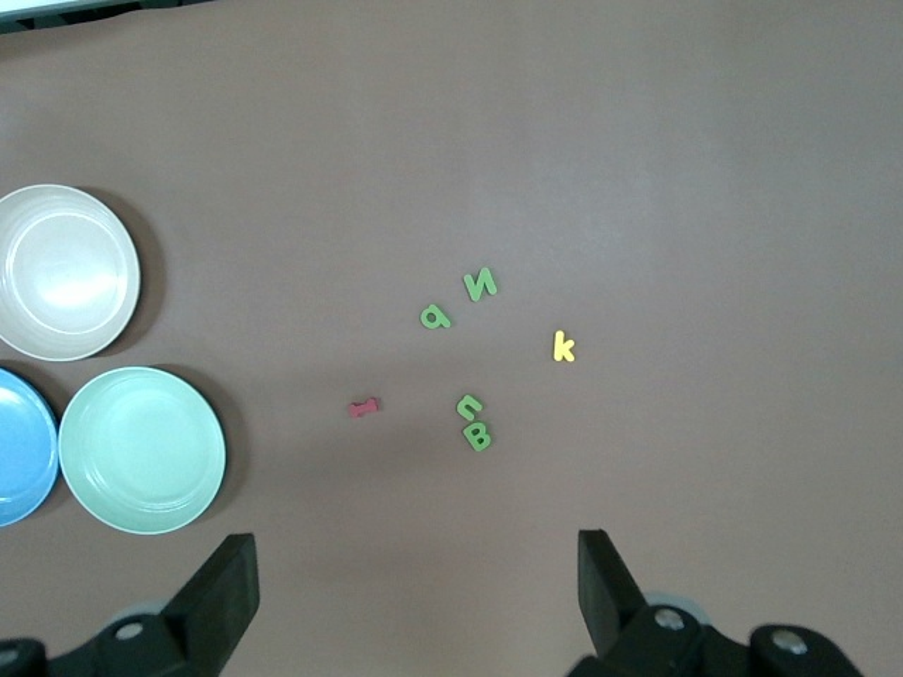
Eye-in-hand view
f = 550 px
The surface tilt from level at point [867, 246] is 0°.
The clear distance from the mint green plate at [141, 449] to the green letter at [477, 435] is 28 cm.
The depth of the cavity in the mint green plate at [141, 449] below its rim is 2 cm.
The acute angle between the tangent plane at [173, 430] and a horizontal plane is 1°.
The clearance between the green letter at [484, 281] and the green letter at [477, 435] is 14 cm.
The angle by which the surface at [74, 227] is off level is 1°.
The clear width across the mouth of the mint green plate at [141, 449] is 18 cm.
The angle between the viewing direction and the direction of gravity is 7°.
